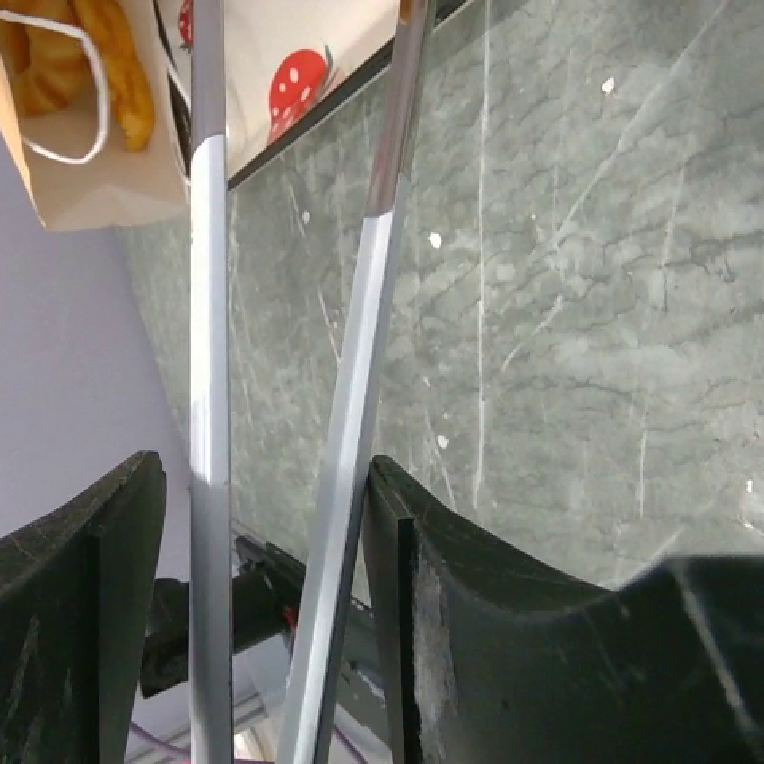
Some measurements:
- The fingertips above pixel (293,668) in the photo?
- Yes
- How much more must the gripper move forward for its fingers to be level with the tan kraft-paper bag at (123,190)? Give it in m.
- 0.351 m
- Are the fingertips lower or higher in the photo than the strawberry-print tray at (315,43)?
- Lower
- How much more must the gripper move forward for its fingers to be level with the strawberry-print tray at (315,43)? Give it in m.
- 0.230 m
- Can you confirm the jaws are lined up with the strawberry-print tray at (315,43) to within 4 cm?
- Yes
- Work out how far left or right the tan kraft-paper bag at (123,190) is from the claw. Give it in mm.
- Left: 117 mm
